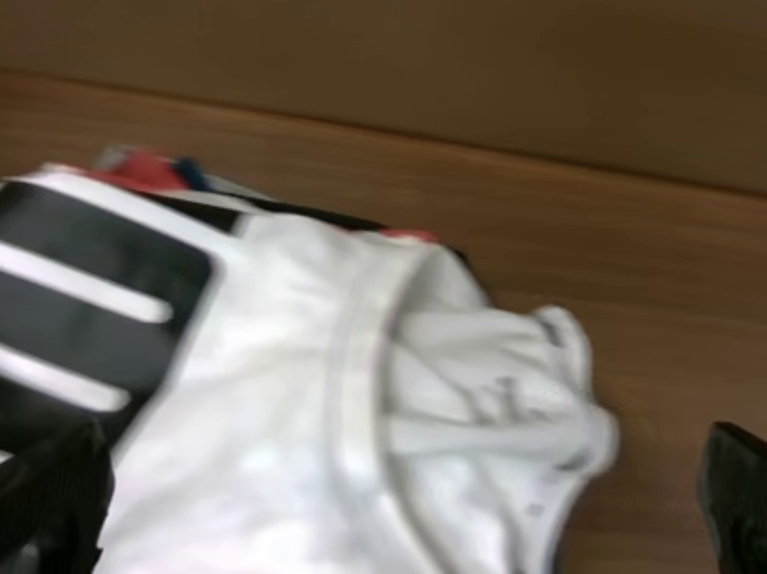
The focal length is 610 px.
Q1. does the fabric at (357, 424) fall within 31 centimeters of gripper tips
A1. Yes.

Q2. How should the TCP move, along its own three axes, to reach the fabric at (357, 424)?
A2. Left: 1.8 centimeters, down: 8.2 centimeters, forward: 9.4 centimeters.

